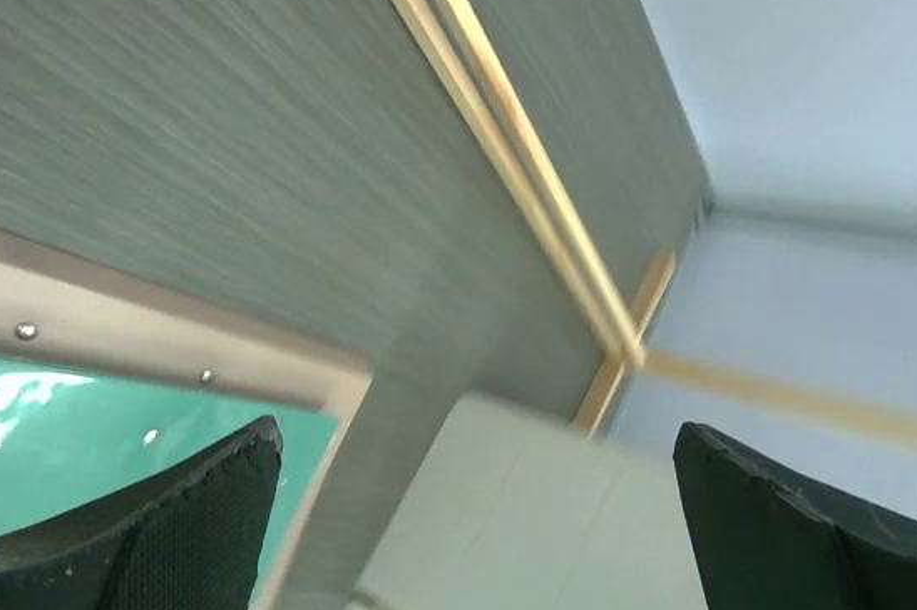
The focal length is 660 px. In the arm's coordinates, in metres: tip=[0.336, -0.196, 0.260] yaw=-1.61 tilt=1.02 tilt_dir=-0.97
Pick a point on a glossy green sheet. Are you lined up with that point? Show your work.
Glossy green sheet: pixel (54, 437)
Spot straight below the gripper: (58, 285)
Offset right in the picture ≈ -0.019 m
Offset up in the picture ≈ -0.061 m
Picture right, in the arm's axes = (cos(yaw), sin(yaw)) = (cos(-1.61), sin(-1.61)) = (-0.039, -0.999)
Picture up, in the arm's axes = (-sin(yaw), cos(yaw)) = (0.999, -0.039)
Move = offset right × picture right + offset up × picture up = -0.019 × (-0.039, -0.999) + (-0.061) × (0.999, -0.039) = (-0.060, 0.021) m
Goal = tip + move = (0.336, -0.196) + (-0.060, 0.021) = (0.276, -0.175) m
Length of the move = √((-0.060)² + 0.021²) = 0.064 m
Lined up (within 0.02 m)? 0.064 ≥ 0.02, so no
